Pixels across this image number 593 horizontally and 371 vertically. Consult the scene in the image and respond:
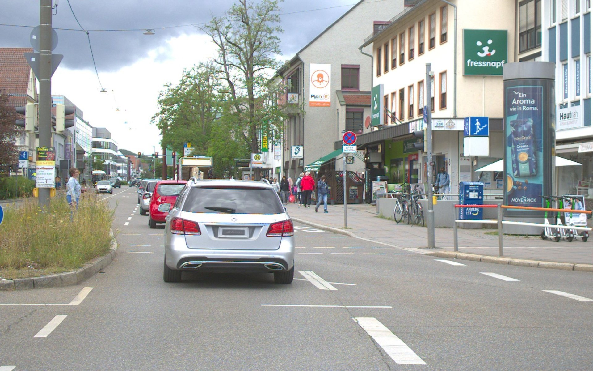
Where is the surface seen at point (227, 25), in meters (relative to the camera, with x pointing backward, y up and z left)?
(-73.92, 10.80, 4.66)

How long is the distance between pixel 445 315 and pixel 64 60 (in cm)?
1343

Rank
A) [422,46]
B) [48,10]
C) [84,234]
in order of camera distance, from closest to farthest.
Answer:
[84,234] → [48,10] → [422,46]

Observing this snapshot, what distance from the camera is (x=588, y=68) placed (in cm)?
4022

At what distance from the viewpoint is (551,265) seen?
19.0 meters

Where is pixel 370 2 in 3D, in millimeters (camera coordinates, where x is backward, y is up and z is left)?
(-75572, 12728, -5444)

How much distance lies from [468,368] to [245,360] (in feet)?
5.69

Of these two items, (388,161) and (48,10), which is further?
(388,161)

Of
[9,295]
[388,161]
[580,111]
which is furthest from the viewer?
[388,161]

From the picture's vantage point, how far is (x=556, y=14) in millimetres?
42897

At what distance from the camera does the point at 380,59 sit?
7571 cm

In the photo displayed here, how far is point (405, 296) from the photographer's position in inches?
519

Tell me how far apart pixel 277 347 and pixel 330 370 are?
1.20 m

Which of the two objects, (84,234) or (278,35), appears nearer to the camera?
(84,234)

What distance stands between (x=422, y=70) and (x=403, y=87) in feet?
15.0

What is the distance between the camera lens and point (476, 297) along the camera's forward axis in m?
13.3

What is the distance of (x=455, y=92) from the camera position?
47716mm

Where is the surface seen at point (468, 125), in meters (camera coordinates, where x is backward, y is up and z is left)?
(-43.22, 2.26, -7.11)

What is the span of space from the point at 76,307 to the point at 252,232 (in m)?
2.97

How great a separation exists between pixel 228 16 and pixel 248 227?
205 ft

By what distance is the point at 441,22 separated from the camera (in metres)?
50.9

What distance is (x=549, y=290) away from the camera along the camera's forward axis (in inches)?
569

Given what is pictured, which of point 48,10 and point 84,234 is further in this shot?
point 48,10
